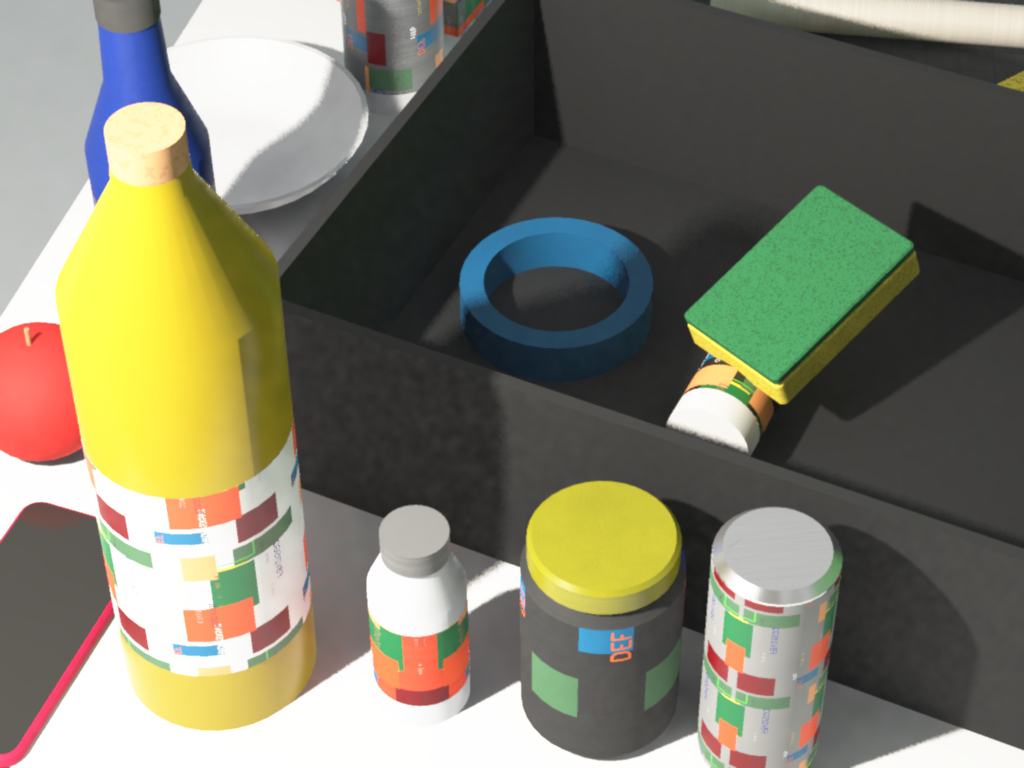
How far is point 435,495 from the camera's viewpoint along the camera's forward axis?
114.1 cm

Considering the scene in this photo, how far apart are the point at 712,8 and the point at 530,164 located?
0.152 meters

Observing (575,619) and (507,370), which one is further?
(507,370)

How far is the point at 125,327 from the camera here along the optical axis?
91.5 cm

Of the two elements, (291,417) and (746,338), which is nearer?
(291,417)

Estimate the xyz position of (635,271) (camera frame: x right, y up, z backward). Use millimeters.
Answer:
(64, 59, -1256)

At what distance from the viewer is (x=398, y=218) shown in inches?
48.31

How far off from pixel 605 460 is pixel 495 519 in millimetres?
86

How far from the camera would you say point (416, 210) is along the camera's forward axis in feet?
4.088

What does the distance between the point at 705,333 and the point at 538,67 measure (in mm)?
238

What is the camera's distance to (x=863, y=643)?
1072 mm

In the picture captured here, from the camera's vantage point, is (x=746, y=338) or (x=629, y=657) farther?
(x=746, y=338)

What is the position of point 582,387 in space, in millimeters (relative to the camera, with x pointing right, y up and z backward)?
(36, -2, -1230)

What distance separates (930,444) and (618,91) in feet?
0.894

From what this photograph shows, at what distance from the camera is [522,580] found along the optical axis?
1.020m

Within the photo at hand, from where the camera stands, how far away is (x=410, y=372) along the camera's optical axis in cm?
108.9

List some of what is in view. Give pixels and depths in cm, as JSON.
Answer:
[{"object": "bottle", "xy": [418, 619], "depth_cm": 103.0}, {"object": "can", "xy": [767, 639], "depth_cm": 97.9}]

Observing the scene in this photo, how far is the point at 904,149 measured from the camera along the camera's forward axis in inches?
49.66
